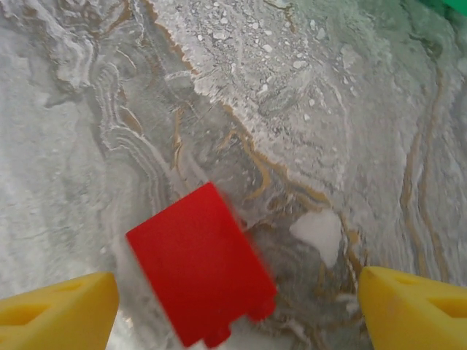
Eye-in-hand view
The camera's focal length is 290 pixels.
Hey, how wide's the red brick, in mm?
~32 millimeters.
Depth to the red brick, please. Report lengths in mm.
~84 millimeters.
I need the actual distance from the red brick @ column 201, row 270 to the table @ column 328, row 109, not the on-screen one. Report lengths in mm.
~82 millimeters.
